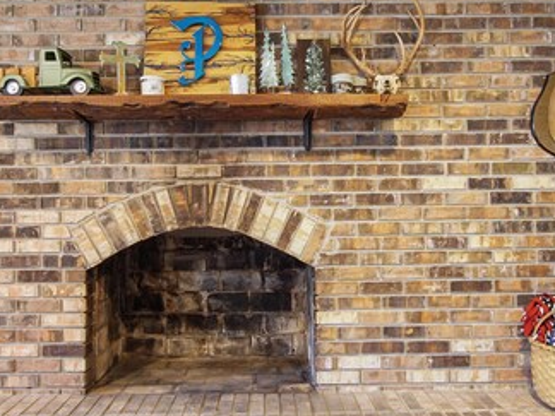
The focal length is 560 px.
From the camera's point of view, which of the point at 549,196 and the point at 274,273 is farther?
the point at 274,273

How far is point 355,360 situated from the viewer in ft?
8.34

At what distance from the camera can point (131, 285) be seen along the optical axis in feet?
10.1

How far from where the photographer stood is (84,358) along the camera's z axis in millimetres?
2523

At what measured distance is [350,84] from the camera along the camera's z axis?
7.97 ft

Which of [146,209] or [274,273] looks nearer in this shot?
[146,209]

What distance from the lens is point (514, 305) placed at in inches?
101

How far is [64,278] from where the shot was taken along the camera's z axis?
99.5 inches

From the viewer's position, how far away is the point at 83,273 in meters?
2.53

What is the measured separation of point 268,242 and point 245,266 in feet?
1.80

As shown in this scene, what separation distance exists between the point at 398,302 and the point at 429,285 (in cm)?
16

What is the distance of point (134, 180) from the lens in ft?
8.29

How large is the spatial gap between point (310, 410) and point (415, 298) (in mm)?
676

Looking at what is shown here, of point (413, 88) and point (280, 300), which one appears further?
point (280, 300)

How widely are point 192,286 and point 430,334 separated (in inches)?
49.8

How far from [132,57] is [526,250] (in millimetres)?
1951

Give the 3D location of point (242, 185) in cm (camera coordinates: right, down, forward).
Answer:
(-16, -10, 254)

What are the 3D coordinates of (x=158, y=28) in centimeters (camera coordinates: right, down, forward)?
(-53, -80, 250)

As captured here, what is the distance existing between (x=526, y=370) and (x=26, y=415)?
85.0 inches

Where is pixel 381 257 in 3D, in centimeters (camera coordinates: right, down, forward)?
(47, 22, 255)

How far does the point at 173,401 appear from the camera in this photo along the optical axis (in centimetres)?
245
